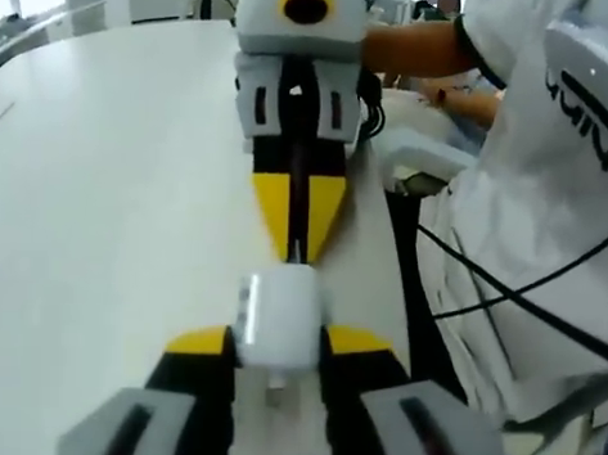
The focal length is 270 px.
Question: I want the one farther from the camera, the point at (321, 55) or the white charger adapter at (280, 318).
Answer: The point at (321, 55).

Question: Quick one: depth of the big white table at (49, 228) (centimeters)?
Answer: 13.6 centimeters.

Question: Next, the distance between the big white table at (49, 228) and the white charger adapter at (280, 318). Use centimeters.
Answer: 18.5 centimeters.

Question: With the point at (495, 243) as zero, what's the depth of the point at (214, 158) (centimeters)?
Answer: -4.5 centimeters.

